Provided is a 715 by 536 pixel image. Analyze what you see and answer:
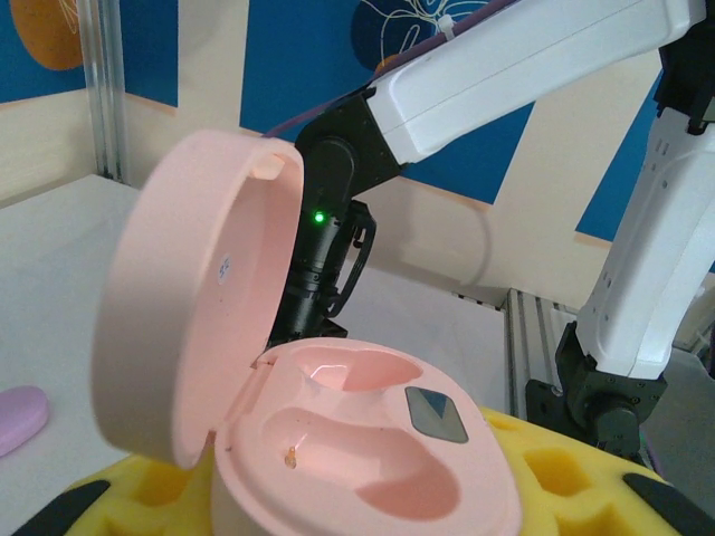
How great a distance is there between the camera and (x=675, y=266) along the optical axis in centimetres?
30.0

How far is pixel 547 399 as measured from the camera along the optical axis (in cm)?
49.7

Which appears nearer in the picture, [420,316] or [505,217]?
[420,316]

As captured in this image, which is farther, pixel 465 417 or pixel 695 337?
pixel 695 337

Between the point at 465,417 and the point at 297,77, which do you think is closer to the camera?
the point at 465,417

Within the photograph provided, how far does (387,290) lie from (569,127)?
0.330 metres

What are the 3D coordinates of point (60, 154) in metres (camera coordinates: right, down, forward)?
(-0.476, -0.177, 0.695)

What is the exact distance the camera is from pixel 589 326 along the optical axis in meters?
0.364

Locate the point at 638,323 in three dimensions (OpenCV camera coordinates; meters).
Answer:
(0.210, 0.043, 0.326)

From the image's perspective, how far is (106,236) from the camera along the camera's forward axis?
596 mm

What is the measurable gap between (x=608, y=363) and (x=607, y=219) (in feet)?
1.153

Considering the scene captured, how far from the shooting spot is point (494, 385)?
0.517 m

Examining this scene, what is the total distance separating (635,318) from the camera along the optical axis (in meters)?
0.325

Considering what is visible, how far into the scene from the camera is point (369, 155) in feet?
0.948

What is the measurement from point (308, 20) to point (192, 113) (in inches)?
9.80

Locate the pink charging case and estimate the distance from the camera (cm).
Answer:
(369, 447), 7.3 cm

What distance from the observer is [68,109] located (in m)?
0.685

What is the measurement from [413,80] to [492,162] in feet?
1.299
